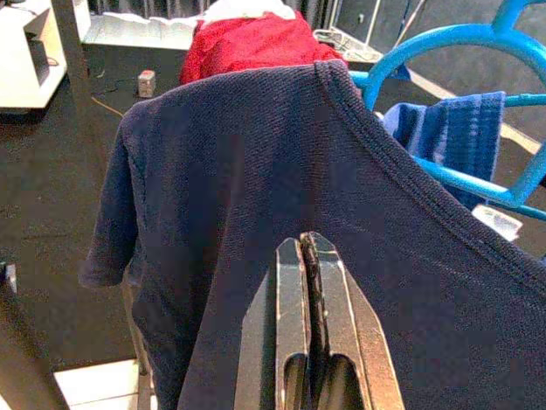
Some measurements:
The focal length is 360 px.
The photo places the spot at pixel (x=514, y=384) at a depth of 16.8cm.
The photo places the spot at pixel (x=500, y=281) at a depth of 15.3cm.
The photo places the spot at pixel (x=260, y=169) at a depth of 18.2cm.
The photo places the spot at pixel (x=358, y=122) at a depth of 15.4cm.
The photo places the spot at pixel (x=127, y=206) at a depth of 25.8cm.
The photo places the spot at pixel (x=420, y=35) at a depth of 14.1cm.
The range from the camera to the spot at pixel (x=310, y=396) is 7.1cm.
